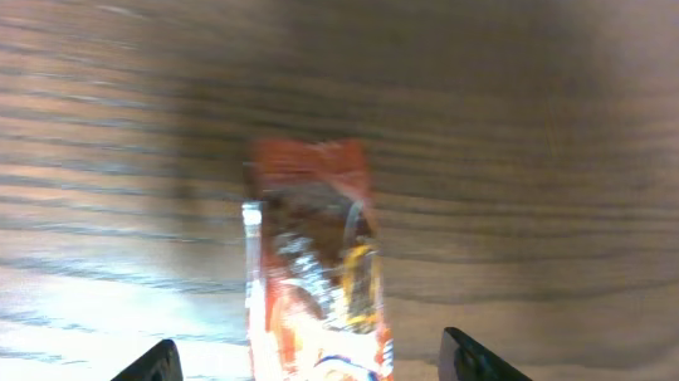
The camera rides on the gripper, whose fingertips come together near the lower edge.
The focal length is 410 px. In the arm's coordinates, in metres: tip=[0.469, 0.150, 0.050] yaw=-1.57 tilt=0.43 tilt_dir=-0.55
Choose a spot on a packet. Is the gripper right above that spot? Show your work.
Packet: at (318, 330)
Going straight down, the gripper lands at: (273, 324)
Offset right in the image ≈ 0.014 m
Offset up in the image ≈ -0.002 m
Image right, in the arm's axes = (cos(yaw), sin(yaw)) = (cos(-1.57), sin(-1.57)) = (0.001, -1.000)
Image up, in the arm's axes = (-sin(yaw), cos(yaw)) = (1.000, 0.001)
Move = offset right × image right + offset up × image up = 0.014 × (0.001, -1.000) + (-0.002) × (1.000, 0.001) = (-0.002, -0.014) m
Target = tip + move = (0.469, 0.150) + (-0.002, -0.014) = (0.467, 0.136) m
Length of the move = √((-0.002)² + (-0.014)²) = 0.014 m
Lined up (within 0.02 m)? 0.014 < 0.02, so yes
